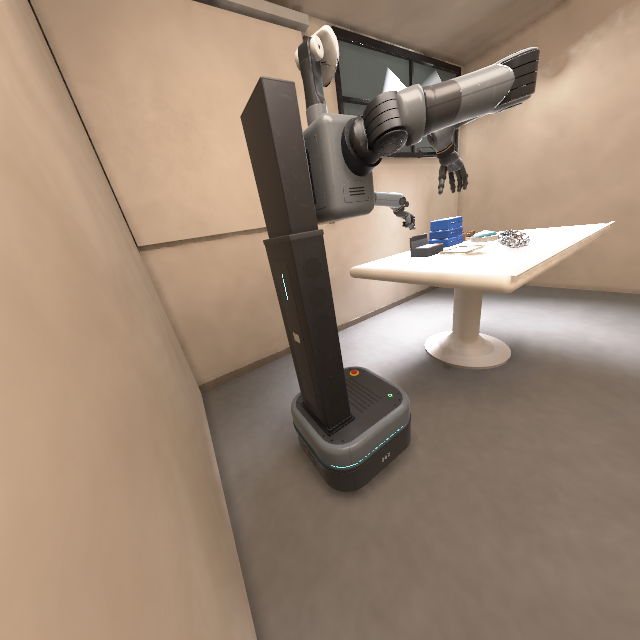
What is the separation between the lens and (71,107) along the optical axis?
99.1 centimetres

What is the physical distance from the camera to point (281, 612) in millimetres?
634

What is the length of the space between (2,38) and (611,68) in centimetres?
340.0

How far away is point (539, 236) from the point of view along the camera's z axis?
4.255 ft

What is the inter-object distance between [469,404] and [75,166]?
1808 millimetres

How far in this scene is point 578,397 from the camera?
1111mm

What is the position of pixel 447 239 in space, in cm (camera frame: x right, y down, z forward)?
(81.8, -51.7, 146.0)

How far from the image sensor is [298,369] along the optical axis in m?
0.92

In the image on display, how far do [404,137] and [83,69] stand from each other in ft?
5.15

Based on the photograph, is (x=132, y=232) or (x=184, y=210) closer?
(x=132, y=232)

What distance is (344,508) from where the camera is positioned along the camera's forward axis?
842 mm

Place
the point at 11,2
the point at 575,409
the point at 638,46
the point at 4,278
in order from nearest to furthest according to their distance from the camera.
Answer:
the point at 4,278
the point at 11,2
the point at 575,409
the point at 638,46

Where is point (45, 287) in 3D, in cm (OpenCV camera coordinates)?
(-34.2, -4.1, 28.4)

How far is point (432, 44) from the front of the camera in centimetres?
200.2

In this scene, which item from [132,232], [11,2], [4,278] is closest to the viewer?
[4,278]

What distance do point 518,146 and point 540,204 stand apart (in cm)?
61.8

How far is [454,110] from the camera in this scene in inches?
20.13

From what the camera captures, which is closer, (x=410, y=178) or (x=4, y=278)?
(x=4, y=278)

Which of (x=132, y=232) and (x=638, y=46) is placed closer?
(x=132, y=232)

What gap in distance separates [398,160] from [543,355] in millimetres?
2045

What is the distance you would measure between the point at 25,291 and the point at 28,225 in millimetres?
129

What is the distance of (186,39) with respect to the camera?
1212mm

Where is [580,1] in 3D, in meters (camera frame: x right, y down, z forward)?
(1.991, -2.435, 1.739)
